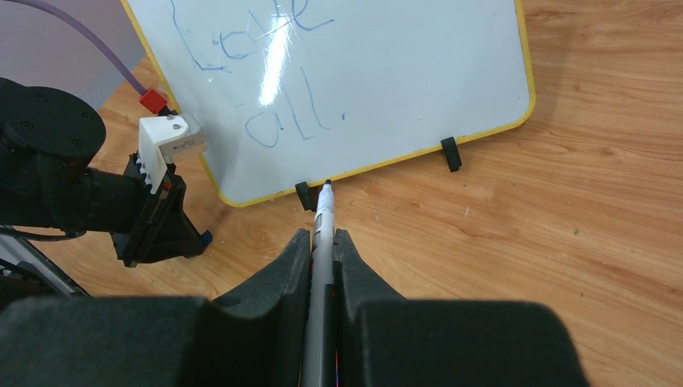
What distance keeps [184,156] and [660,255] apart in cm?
41.0

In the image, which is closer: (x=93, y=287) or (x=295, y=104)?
(x=295, y=104)

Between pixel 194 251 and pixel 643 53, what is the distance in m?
0.53

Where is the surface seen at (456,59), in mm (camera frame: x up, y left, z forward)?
(121, -108, 316)

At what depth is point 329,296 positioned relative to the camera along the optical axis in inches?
3.04

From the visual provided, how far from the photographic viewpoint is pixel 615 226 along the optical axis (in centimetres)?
28.7

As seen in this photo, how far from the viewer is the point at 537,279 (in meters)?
0.29

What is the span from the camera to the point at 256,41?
0.33 meters

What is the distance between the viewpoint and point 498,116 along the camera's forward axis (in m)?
0.33

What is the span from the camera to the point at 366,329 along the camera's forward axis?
0.03 metres

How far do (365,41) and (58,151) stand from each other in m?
0.26

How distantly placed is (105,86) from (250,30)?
59.1 centimetres

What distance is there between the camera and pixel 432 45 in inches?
12.36

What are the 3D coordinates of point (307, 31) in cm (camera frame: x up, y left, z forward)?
(15.0, 2.9, 32.3)

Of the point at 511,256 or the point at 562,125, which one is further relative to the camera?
the point at 562,125

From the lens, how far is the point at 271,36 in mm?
328

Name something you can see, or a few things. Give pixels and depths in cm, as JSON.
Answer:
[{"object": "grey-white marker", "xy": [324, 211], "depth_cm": 16.2}]

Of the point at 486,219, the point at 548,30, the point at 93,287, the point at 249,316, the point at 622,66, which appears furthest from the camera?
the point at 93,287
